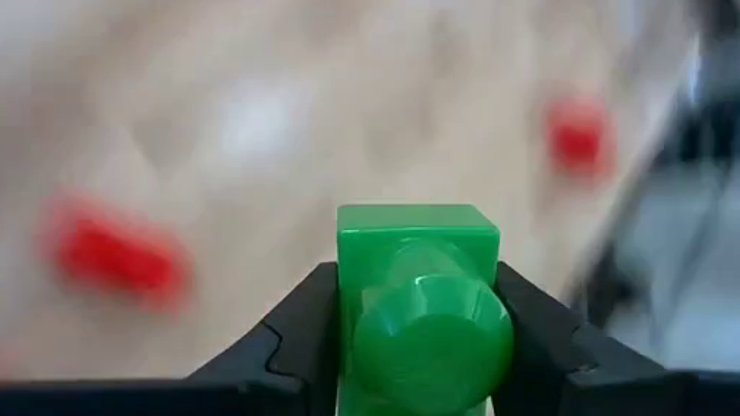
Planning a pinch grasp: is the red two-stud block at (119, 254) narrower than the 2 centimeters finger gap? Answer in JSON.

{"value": false}

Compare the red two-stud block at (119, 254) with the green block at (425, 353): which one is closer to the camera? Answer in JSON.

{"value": "green block"}

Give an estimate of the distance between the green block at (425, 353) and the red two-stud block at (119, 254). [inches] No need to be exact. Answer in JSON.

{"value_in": 9}

